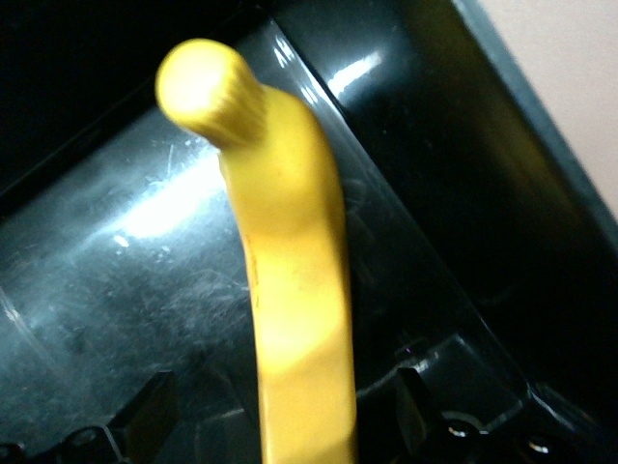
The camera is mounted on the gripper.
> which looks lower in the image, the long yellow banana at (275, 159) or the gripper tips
the gripper tips
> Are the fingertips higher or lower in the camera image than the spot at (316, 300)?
lower
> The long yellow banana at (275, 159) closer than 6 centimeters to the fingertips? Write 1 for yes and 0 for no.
0
